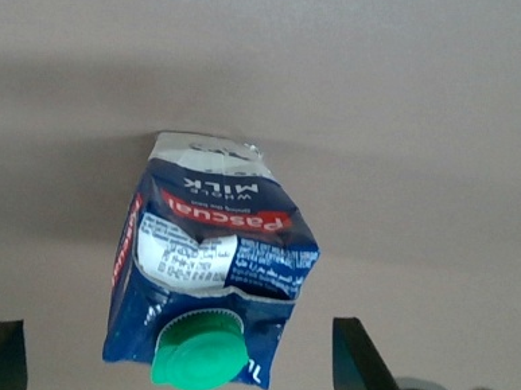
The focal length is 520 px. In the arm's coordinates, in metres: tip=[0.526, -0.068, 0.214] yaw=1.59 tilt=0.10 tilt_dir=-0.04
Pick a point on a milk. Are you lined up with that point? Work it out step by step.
Milk: pixel (210, 244)
Where the gripper would land: (181, 304)
Error right in the image: about 0.010 m
Error up in the image: about 0.021 m
Image right, in the arm's axes = (cos(yaw), sin(yaw)) = (cos(1.59), sin(1.59)) = (-0.019, 1.000)
Image up, in the arm's axes = (-sin(yaw), cos(yaw)) = (-1.000, -0.019)
Move = error right * image right + error up * image up = 0.010 * (-0.019, 1.000) + 0.021 * (-1.000, -0.019) = (-0.021, 0.010) m
New position = tip + move = (0.526, -0.068) + (-0.021, 0.010) = (0.505, -0.058) m
Distance to move = sqrt((-0.021)^2 + 0.010^2) = 0.023 m
Lined up (within 0.02 m)? 0.023 >= 0.02, so no
